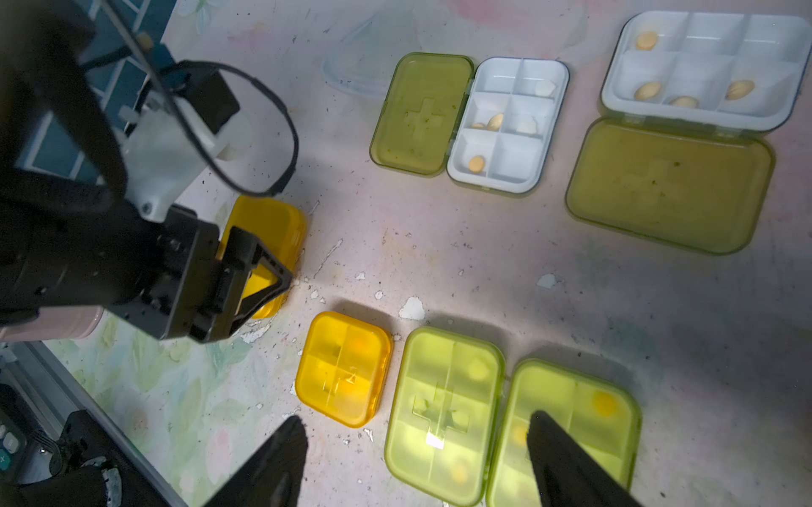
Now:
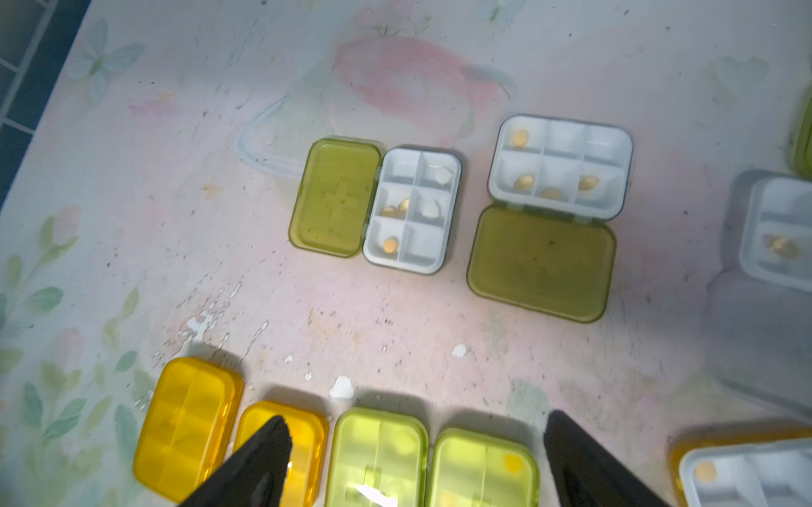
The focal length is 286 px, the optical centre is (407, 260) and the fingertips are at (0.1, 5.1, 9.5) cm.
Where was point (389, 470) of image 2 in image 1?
[461, 390]
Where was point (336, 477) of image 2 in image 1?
[403, 391]
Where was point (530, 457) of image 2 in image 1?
[631, 399]
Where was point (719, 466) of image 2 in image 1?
out of view
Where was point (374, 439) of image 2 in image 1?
[447, 358]
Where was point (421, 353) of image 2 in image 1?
[501, 281]
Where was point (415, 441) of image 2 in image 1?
[491, 367]
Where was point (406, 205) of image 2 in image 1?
[499, 121]
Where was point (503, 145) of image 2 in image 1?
[625, 48]
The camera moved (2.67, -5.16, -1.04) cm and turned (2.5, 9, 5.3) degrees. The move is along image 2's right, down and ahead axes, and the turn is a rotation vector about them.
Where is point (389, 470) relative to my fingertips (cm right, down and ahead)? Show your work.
Match in image 1: (461, 390)
Lens distortion: small, but non-square pixels can throw off triangulation
Estimated depth: about 20.0 cm
Right of the camera: about -1.3 cm
Down from the camera: about 13.7 cm
From the fingertips = (right, down, depth) - fingertips = (-1.3, 13.7, 20.0) - (0.1, 5.1, 9.5) = (-1.4, 8.6, 10.5) cm
Between the fingers? no
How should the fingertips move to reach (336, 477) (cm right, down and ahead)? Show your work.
Match in image 1: (403, 391)
Lens distortion: small, but non-square pixels can throw off triangulation
Estimated depth: about 20.7 cm
Right of the camera: about -5.2 cm
Down from the camera: about 14.7 cm
From the fingertips = (right, down, depth) - fingertips = (-5.2, 14.7, 20.7) - (0.1, 5.1, 9.5) = (-5.3, 9.6, 11.2) cm
Between the fingers? no
